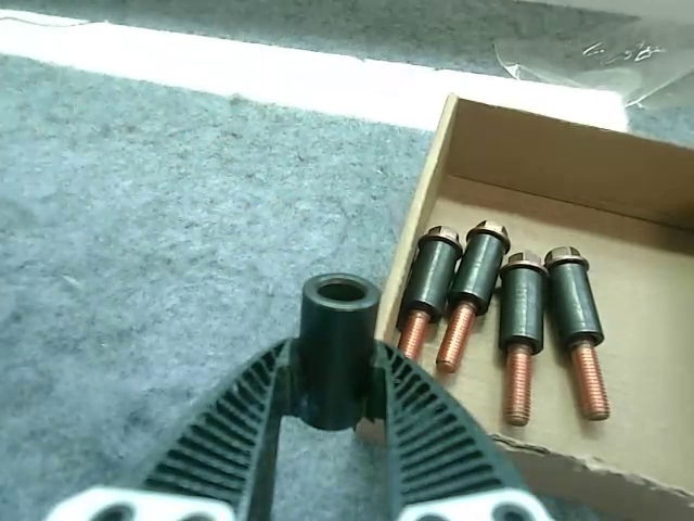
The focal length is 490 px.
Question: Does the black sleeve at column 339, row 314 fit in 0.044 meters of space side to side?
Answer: yes

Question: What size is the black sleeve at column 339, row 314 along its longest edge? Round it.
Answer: Best guess, 0.04 meters.

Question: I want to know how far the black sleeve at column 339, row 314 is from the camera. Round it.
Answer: Roughly 0.11 meters.

